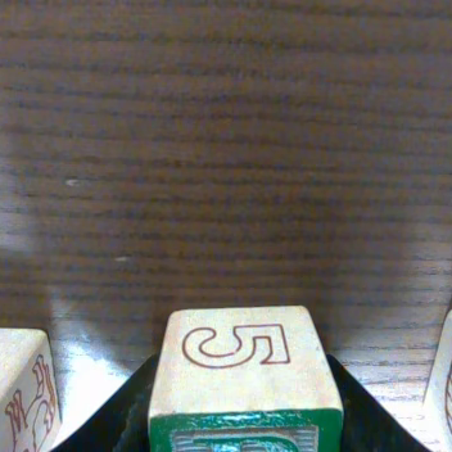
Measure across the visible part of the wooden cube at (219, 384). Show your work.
Real size ≈ 2.9 cm
Edges: (154, 384), (334, 384)
Apparent size = 334 - 154 = 180 px
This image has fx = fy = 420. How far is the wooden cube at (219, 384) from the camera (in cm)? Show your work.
Depth = focal length * real size / apparent size = 420 * 2.9 / 180 = 6.8 cm
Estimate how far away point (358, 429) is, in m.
0.063
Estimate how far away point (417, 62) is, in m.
0.074
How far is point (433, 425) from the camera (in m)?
0.096
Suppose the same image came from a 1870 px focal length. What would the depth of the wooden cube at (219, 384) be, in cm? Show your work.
Depth = focal length * real size / apparent size = 1870 * 2.9 / 180 = 30.1 cm
